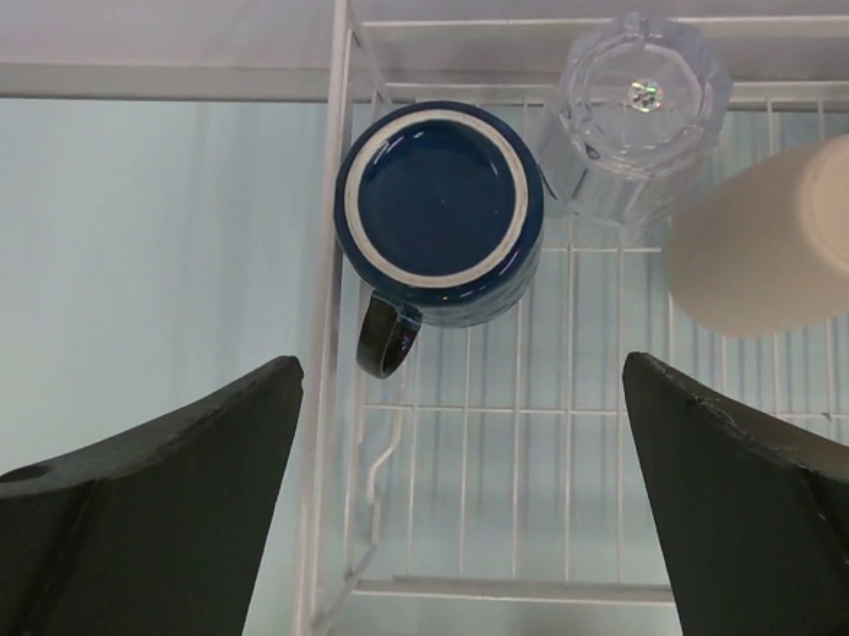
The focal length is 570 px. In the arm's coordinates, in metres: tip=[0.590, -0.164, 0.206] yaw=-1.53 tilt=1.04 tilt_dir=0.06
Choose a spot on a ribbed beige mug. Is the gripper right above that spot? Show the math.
Ribbed beige mug: at (812, 233)
Where the gripper would land: (478, 382)
Gap right in the image ≈ 0.114 m
Gap up in the image ≈ 0.044 m
Image right, in the arm's axes = (cos(yaw), sin(yaw)) = (cos(-1.53), sin(-1.53)) = (0.041, -0.999)
Image up, in the arm's axes = (-sin(yaw), cos(yaw)) = (0.999, 0.041)
Move = gap right · image right + gap up · image up = 0.114 · (0.041, -0.999) + 0.044 · (0.999, 0.041) = (0.049, -0.112) m
Goal = tip + move = (0.590, -0.164) + (0.049, -0.112) = (0.639, -0.276) m
Distance to move = √(0.049² + (-0.112)²) = 0.122 m
Lined up (within 0.02 m)? 0.122 ≥ 0.02, so no
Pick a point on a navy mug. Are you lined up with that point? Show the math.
Navy mug: at (438, 203)
Where the gripper would land: (478, 382)
Gap right in the image ≈ -0.011 m
Gap up in the image ≈ 0.067 m
Image right, in the arm's axes = (cos(yaw), sin(yaw)) = (cos(-1.53), sin(-1.53)) = (0.041, -0.999)
Image up, in the arm's axes = (-sin(yaw), cos(yaw)) = (0.999, 0.041)
Move = gap right · image right + gap up · image up = -0.011 · (0.041, -0.999) + 0.067 · (0.999, 0.041) = (0.066, 0.014) m
Goal = tip + move = (0.590, -0.164) + (0.066, 0.014) = (0.656, -0.150) m
Distance to move = √(0.066² + 0.014²) = 0.067 m
Lined up (within 0.02 m)? 0.067 ≥ 0.02, so no
